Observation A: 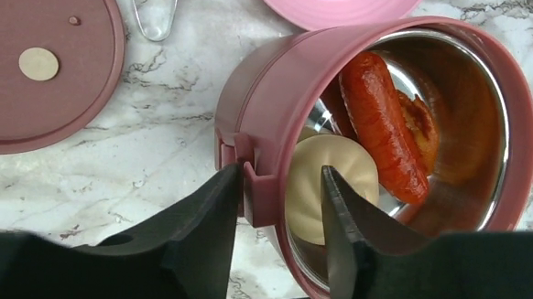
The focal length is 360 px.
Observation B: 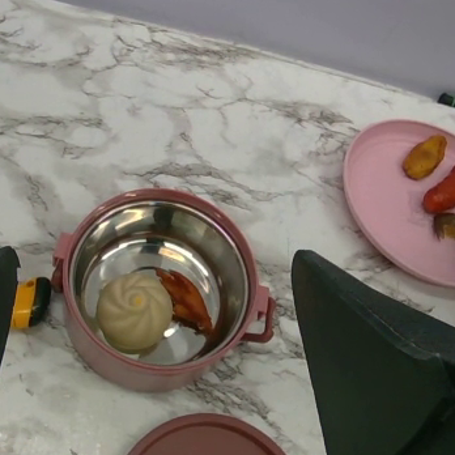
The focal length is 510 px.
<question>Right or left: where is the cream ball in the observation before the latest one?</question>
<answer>right</answer>
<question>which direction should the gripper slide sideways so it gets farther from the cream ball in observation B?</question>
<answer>right</answer>
